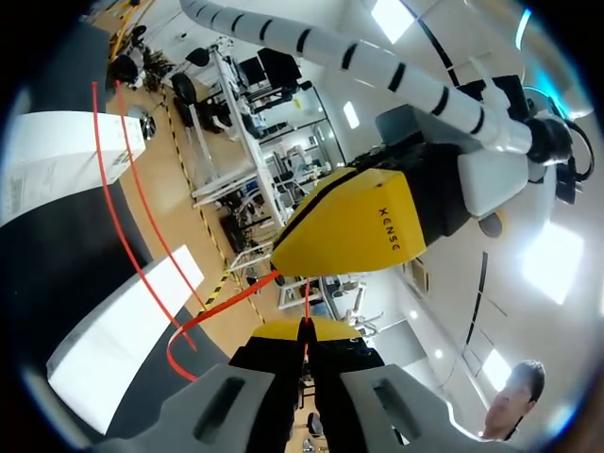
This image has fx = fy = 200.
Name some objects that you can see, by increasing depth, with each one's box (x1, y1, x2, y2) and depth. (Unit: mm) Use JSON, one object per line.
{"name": "black office chair", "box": [171, 73, 196, 106], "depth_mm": 952}
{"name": "white metal workbench", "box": [192, 49, 287, 227], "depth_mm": 1579}
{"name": "black computer monitor", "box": [239, 58, 267, 85], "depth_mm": 1616}
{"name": "black computer monitor", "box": [258, 48, 302, 89], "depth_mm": 1621}

